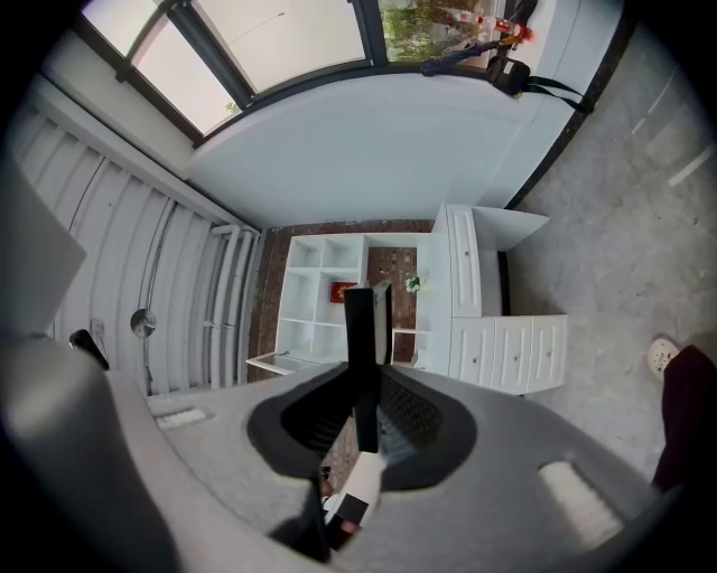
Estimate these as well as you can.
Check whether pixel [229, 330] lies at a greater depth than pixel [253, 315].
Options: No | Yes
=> No
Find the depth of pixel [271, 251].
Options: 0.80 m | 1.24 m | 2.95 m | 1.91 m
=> 1.91 m
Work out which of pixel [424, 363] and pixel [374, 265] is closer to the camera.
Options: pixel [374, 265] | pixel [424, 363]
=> pixel [424, 363]
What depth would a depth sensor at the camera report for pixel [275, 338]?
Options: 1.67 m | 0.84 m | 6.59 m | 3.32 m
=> 1.67 m
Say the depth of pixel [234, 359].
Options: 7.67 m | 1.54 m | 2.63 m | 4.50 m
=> 1.54 m
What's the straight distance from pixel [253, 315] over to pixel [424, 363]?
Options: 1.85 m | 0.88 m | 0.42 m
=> 1.85 m
